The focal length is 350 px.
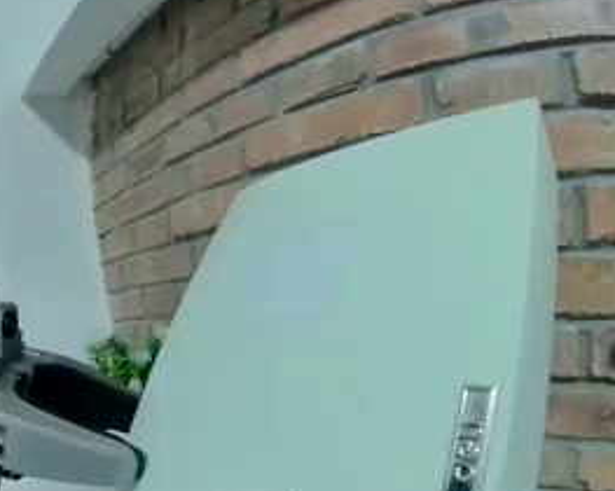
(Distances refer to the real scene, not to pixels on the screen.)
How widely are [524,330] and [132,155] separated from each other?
698 mm

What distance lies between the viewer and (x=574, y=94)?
0.235 metres

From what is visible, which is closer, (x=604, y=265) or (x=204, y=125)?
(x=604, y=265)

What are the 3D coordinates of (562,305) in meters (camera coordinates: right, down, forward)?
(0.206, 0.041, 0.238)

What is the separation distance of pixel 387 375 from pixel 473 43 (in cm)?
31.9

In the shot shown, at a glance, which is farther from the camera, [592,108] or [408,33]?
[408,33]

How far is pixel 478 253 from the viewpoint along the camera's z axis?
9.8 cm

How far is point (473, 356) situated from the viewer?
0.083 m

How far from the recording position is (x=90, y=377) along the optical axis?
0.235 m

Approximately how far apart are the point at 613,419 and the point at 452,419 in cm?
27.0

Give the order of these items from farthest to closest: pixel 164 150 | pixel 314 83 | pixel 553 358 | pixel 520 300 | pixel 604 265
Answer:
pixel 164 150 → pixel 314 83 → pixel 553 358 → pixel 604 265 → pixel 520 300

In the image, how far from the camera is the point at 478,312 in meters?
0.088

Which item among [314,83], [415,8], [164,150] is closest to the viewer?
[415,8]

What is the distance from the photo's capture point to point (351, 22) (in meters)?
0.365

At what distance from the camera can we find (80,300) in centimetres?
70.9

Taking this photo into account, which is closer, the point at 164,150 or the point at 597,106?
the point at 597,106

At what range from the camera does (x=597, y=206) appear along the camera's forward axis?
22.4cm

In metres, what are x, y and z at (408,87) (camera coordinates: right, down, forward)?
(0.088, -0.153, 0.327)

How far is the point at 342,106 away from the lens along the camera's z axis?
37.2 centimetres

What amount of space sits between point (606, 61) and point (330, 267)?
292mm

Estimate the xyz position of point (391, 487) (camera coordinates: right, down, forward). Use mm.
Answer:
(19, 62, 75)

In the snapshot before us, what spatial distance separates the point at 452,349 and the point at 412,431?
0.99 inches
